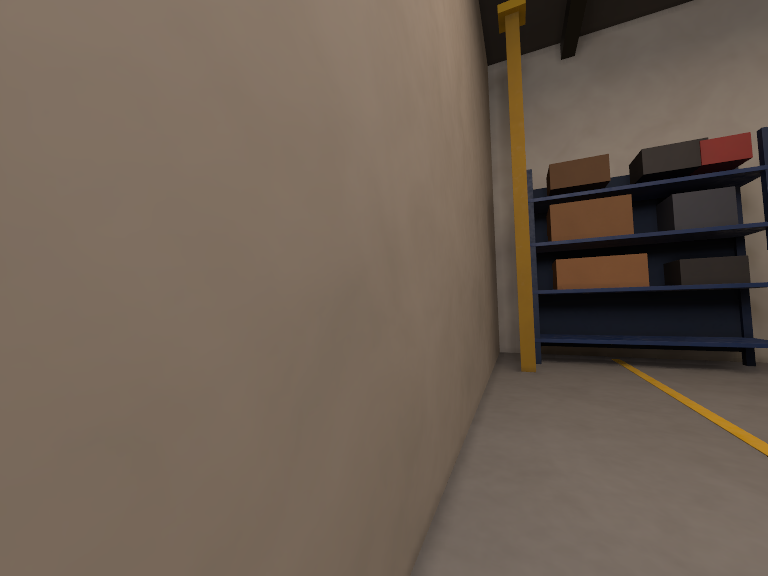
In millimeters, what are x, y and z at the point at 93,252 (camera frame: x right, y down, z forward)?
(-159, -19, 168)

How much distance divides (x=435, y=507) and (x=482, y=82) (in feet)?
9.994

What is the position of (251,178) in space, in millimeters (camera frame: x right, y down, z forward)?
(-117, -97, 271)

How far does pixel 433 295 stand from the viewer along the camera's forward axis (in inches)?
32.53

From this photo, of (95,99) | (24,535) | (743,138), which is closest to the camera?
(24,535)

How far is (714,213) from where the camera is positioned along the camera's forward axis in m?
2.173

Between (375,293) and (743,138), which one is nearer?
(375,293)

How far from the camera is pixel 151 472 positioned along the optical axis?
0.189m

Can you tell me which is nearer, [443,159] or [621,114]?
[443,159]

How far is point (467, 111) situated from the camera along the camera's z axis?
163.5 centimetres

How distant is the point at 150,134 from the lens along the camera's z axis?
197mm

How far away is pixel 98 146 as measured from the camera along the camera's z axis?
0.564ft

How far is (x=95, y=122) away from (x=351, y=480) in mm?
433

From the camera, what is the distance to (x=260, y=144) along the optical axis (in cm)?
28.2

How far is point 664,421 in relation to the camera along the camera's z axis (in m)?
1.289

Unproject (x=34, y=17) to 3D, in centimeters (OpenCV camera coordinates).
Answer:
(-17.2, -13.3, 15.1)

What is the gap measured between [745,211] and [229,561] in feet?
12.667

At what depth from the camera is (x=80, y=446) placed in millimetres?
159

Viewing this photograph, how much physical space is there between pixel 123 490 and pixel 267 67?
35.1cm

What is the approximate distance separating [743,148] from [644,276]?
1.027 m

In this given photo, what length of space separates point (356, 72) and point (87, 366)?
1.614 ft

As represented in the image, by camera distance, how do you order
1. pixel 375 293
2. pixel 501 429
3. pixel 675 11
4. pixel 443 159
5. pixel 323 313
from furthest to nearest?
pixel 675 11
pixel 501 429
pixel 443 159
pixel 375 293
pixel 323 313

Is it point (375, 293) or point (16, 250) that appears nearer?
point (16, 250)
